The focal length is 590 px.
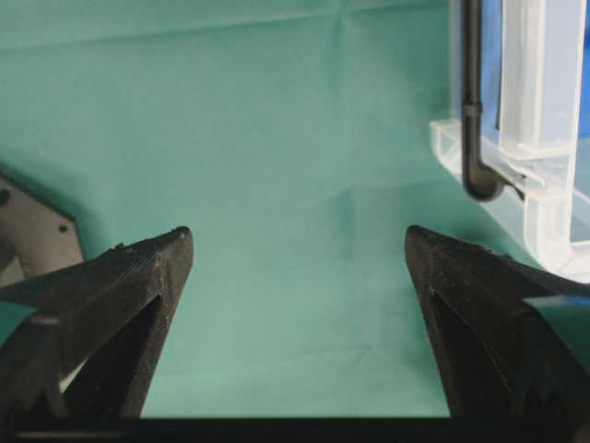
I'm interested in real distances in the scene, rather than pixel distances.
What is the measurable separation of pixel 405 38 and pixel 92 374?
29.1cm

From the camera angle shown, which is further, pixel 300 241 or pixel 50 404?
pixel 300 241

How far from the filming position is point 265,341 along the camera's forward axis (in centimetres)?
43.2

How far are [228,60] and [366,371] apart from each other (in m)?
0.253

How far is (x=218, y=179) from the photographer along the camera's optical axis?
15.00 inches

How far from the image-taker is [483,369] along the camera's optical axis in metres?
0.129

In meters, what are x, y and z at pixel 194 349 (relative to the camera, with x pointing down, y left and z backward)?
(0.097, 0.066, -0.430)

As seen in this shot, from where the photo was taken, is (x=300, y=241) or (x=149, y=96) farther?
(x=300, y=241)

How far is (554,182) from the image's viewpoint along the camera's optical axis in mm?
234

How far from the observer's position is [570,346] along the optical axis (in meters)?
0.089

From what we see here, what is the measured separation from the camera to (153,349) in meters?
0.139

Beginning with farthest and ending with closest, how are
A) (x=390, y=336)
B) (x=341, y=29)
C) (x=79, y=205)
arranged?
1. (x=390, y=336)
2. (x=79, y=205)
3. (x=341, y=29)

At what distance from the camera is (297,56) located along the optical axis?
1.165 feet

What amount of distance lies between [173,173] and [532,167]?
0.224 meters

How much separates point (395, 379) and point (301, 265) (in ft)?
0.418

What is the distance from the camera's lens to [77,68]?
348 millimetres

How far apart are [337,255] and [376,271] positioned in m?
0.032

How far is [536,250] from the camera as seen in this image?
9.69 inches

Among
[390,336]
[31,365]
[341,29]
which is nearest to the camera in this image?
[31,365]

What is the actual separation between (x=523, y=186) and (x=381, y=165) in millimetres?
144

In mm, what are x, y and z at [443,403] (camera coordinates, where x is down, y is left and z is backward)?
(40, -34, -126)

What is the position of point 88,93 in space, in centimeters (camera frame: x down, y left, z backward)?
(-7.5, 11.9, -35.4)

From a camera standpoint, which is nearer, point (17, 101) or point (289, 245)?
point (17, 101)
